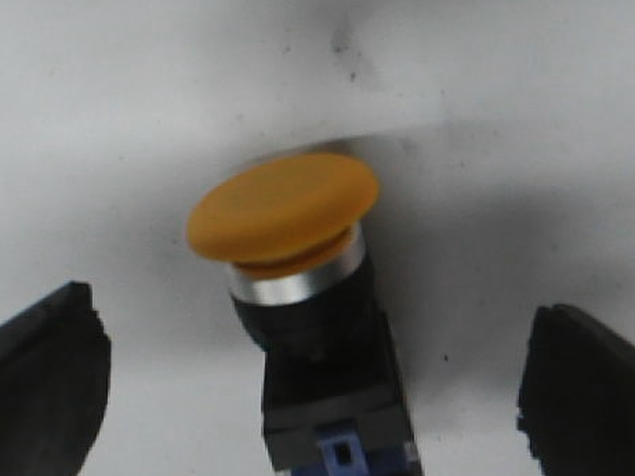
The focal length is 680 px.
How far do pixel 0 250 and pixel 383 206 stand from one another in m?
0.091

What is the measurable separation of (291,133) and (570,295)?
0.078 meters

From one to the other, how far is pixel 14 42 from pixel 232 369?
9.1 centimetres

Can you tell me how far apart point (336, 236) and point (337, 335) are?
0.020 m

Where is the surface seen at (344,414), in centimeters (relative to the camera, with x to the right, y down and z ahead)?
(0.5, 3.4, 13.5)

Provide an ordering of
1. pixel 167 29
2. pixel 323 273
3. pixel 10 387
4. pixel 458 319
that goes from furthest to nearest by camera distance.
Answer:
pixel 458 319
pixel 167 29
pixel 323 273
pixel 10 387

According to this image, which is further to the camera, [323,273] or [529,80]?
[529,80]

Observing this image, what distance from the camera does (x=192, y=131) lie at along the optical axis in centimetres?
15.3

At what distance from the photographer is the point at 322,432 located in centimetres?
13.6

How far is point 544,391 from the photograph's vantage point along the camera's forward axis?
0.346 ft

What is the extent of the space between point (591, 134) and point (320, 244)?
72 mm

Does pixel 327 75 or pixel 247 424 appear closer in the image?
pixel 327 75

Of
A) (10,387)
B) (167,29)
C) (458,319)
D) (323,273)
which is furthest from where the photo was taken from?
(458,319)

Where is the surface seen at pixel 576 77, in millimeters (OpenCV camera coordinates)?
(58, -36, 148)

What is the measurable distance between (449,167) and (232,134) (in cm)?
5.0

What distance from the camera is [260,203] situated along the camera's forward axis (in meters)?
0.128

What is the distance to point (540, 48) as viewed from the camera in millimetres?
146

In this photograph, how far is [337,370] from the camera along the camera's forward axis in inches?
5.43

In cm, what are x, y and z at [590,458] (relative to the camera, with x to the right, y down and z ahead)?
(3.7, 3.0, 9.4)

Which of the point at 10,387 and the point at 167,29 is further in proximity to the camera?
the point at 167,29

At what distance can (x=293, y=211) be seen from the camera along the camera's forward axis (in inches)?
4.86

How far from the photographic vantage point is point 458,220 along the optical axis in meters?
0.159

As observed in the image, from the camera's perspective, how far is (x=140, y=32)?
147mm
